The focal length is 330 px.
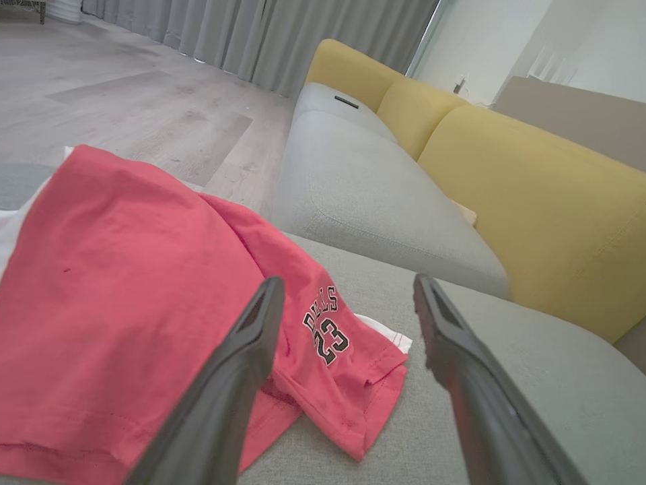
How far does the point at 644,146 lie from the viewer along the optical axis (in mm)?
898

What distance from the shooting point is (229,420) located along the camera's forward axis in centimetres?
6.3

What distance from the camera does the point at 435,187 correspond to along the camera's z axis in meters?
1.145

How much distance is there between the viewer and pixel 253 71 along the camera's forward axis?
3.413m

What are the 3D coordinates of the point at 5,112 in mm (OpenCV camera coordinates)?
(-1067, -436, 1142)

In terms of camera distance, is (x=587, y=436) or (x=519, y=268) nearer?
(x=587, y=436)

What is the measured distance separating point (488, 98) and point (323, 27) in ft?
6.983

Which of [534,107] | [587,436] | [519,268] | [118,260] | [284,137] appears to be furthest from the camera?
[284,137]

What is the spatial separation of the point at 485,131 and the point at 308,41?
8.892 feet

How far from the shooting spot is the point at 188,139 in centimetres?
155.7

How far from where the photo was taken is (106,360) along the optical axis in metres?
0.167

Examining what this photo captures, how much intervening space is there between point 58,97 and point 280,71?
239.2 cm

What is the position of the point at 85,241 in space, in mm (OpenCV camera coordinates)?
(-146, 0, 210)

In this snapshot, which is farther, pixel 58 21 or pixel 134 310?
pixel 58 21

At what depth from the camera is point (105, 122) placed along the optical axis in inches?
54.03

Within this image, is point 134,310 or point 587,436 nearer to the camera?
point 134,310

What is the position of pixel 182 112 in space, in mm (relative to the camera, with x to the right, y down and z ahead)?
(-752, -695, 1837)

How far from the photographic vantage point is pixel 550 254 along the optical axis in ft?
2.428

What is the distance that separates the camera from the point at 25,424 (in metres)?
0.152

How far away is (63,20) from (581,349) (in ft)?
11.687

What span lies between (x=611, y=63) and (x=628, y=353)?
1389mm

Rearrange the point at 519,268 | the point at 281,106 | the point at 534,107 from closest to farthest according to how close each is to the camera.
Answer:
the point at 519,268 < the point at 534,107 < the point at 281,106

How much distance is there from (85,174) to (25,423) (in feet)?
0.471
